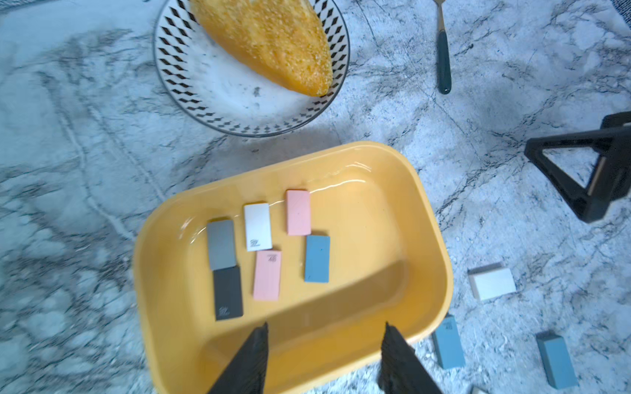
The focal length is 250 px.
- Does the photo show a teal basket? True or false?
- False.
- Is a patterned-rim plate visible? True or false?
- True.
